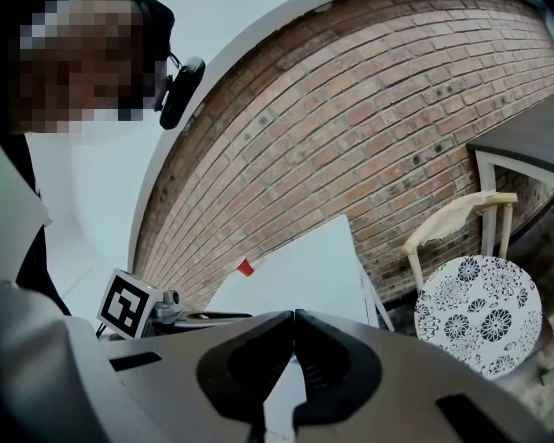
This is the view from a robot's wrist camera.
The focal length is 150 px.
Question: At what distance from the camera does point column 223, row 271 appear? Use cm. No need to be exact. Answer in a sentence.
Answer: The distance between the lens and point column 223, row 271 is 97 centimetres.

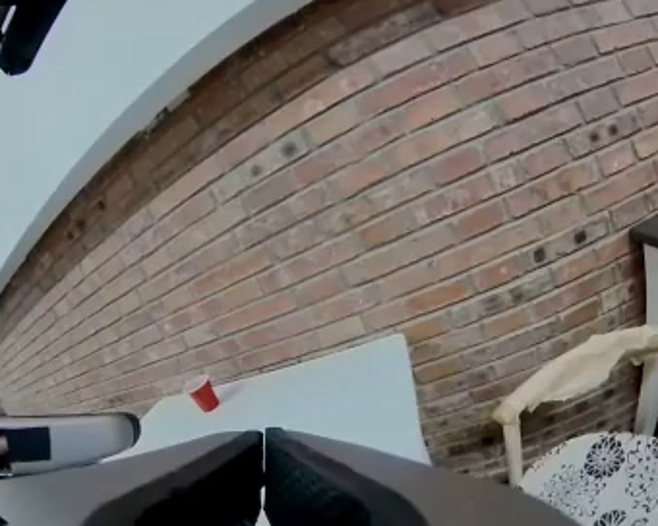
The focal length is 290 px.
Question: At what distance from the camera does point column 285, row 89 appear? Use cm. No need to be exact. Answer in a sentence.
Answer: The distance between the lens and point column 285, row 89 is 58 centimetres.

